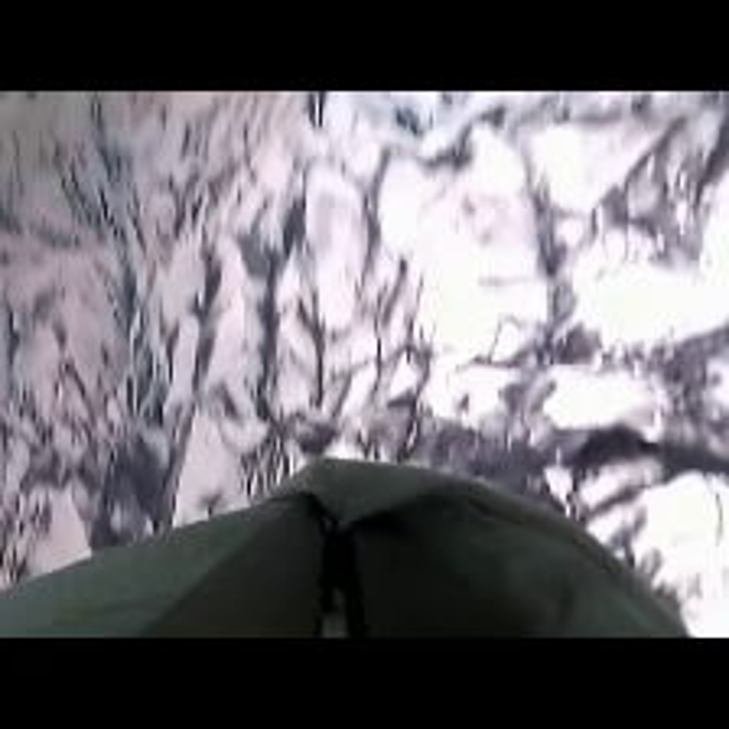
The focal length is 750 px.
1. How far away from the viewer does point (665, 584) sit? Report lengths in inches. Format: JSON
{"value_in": 8.8}
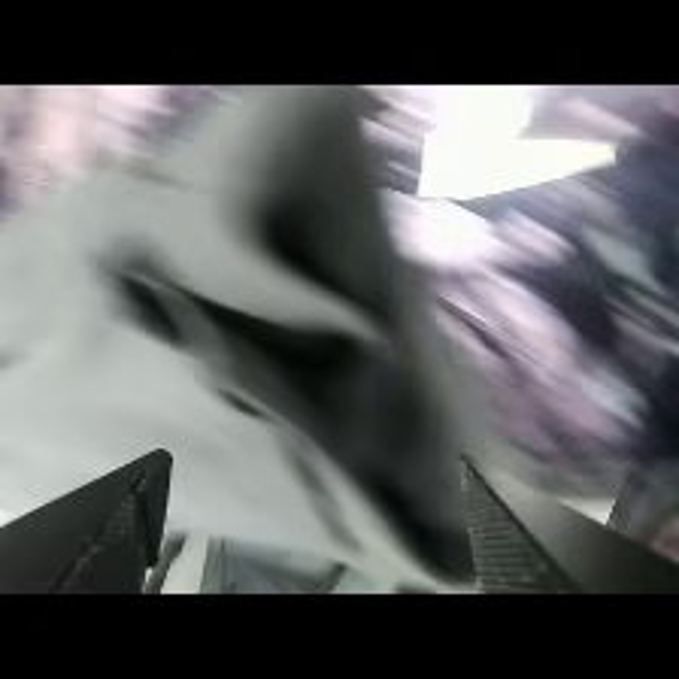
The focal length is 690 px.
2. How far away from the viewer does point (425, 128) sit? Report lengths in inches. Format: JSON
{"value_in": 7.9}
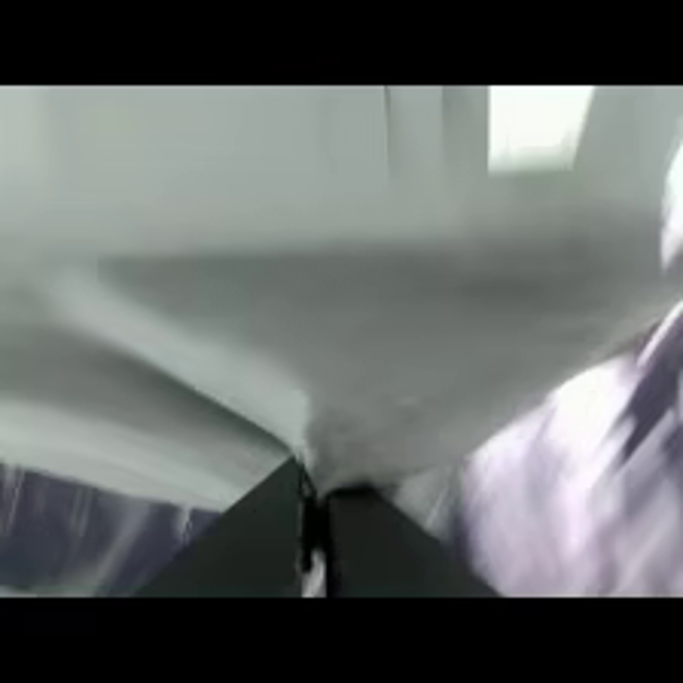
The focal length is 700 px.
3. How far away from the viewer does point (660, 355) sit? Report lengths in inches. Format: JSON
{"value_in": 10.9}
